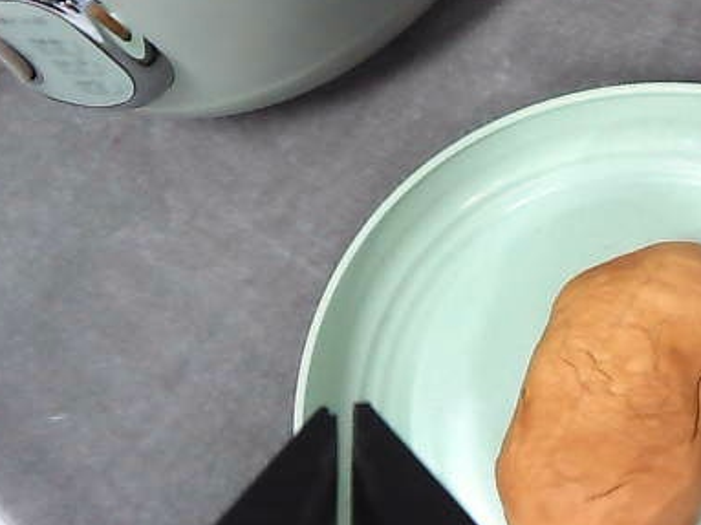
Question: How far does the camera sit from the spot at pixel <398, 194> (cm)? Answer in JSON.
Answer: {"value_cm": 26.8}

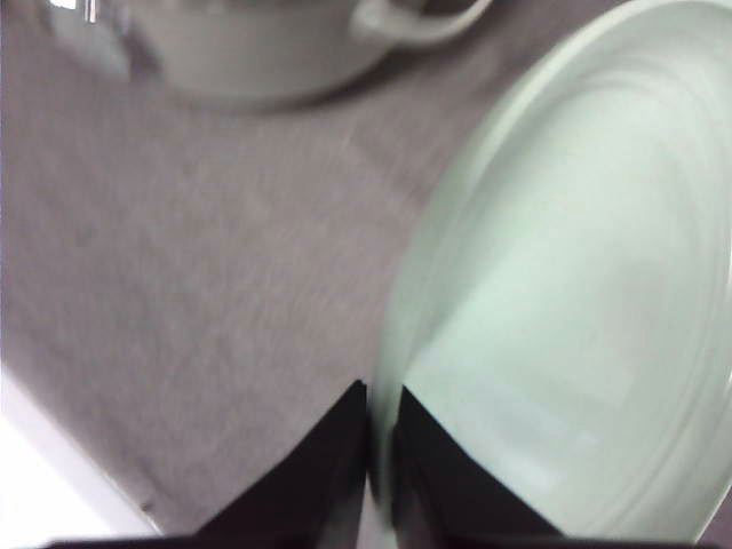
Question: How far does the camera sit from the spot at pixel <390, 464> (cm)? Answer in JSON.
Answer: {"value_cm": 10.4}

